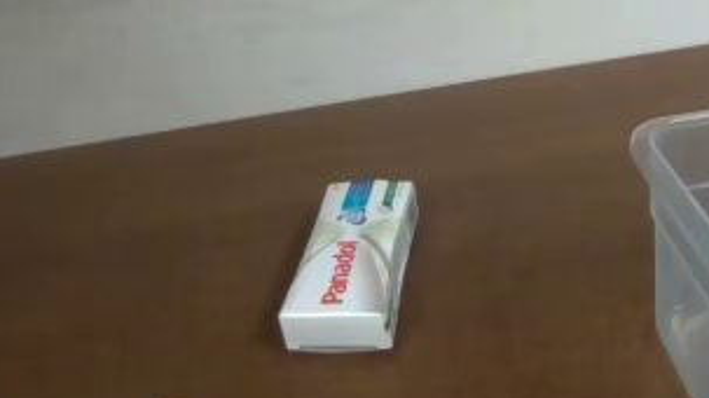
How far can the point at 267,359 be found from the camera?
37.3 centimetres

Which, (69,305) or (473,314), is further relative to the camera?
(69,305)

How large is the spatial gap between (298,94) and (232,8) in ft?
0.281

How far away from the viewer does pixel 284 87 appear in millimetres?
618

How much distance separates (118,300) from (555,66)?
1.262 feet

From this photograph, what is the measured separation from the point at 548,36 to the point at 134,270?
1.193 ft

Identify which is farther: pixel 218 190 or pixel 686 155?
pixel 218 190

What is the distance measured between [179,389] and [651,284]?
23.5 centimetres

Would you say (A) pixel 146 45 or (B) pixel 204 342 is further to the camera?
(A) pixel 146 45

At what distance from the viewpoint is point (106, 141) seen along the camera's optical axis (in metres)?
0.631

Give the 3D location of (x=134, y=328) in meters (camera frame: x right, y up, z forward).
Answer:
(-0.116, -0.069, 0.411)

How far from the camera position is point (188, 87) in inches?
24.22

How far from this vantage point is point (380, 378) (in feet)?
1.143

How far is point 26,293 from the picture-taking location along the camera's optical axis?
458 mm

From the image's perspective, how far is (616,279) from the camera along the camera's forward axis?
380 millimetres

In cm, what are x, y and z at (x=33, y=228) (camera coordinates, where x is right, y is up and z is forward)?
(-21.6, -1.9, 52.4)

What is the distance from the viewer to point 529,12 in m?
0.591

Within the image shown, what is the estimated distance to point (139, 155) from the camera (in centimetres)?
59.8

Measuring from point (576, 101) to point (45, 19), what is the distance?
1.331 ft

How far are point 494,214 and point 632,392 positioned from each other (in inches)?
6.11

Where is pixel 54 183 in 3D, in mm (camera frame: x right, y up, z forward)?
(-224, 12, 581)

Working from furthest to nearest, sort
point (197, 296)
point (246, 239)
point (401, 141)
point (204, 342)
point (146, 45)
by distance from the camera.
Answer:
point (146, 45)
point (401, 141)
point (246, 239)
point (197, 296)
point (204, 342)

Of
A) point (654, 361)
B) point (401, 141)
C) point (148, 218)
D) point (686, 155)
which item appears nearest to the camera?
point (686, 155)
